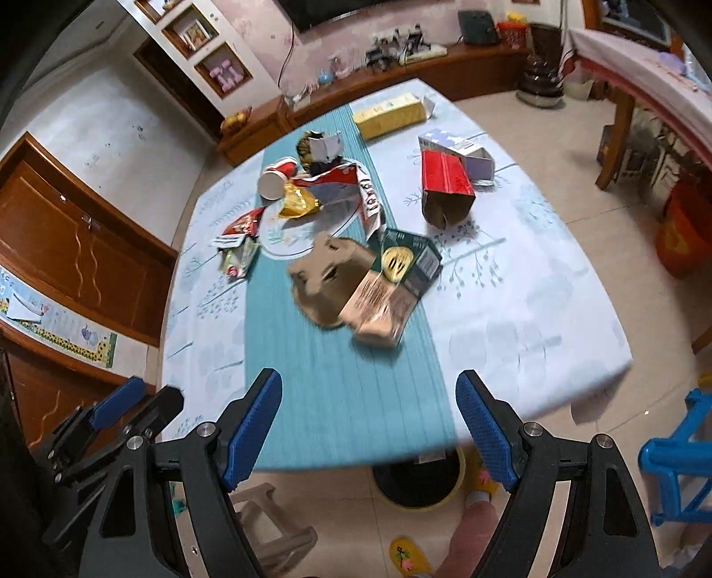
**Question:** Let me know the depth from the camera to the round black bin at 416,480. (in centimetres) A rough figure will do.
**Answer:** About 71 centimetres.

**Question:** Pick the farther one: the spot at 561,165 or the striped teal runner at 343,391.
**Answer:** The spot at 561,165.

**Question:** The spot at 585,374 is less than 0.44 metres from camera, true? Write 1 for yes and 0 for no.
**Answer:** 1

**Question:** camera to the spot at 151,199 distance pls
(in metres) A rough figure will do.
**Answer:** About 1.98 metres.

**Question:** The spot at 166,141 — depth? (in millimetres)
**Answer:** About 2139 millimetres.

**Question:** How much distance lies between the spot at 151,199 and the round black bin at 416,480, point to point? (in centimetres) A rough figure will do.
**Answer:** About 306 centimetres.

